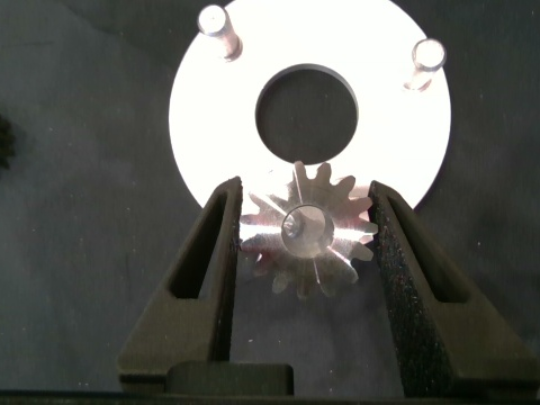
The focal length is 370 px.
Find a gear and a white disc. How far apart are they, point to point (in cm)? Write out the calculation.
Gear: pixel (305, 234), depth ≈ 11.0 cm
White disc: pixel (350, 38), depth ≈ 17.8 cm
Gap across the image ≈ 9.4 cm
Depth gap = 17.8 − 11.0 = 6.8 cm
Straight-line distance = √(gap across the image² + depth gap²) = √(9.4² + 6.8²) = 11.6 cm
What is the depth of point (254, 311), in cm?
18.5
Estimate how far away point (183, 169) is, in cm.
18.3
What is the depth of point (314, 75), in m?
0.185
